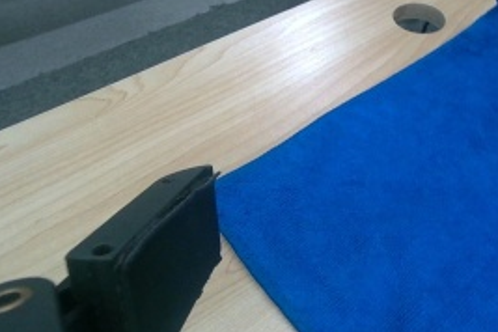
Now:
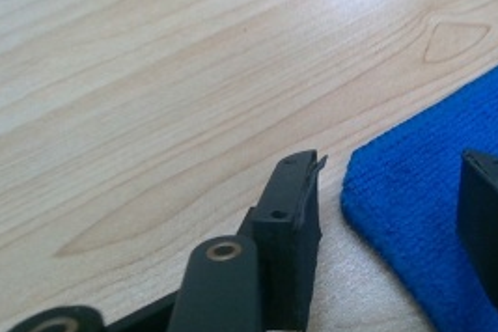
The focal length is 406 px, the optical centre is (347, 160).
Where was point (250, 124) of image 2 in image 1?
hidden
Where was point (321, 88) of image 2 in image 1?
hidden
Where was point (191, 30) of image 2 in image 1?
hidden
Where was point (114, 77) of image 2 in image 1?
hidden
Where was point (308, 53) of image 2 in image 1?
hidden
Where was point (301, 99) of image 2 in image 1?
hidden
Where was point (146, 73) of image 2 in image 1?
hidden
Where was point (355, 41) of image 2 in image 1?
hidden
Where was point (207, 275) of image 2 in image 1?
on the gripper
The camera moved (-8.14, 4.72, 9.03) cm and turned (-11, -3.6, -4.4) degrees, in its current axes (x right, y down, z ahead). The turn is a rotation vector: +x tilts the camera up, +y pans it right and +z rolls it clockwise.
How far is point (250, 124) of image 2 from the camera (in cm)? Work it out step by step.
In image 1: hidden, so can't triangulate
Estimated depth ≈ 13.0 cm
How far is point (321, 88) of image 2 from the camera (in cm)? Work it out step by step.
In image 1: hidden, so can't triangulate
Estimated depth ≈ 13.7 cm
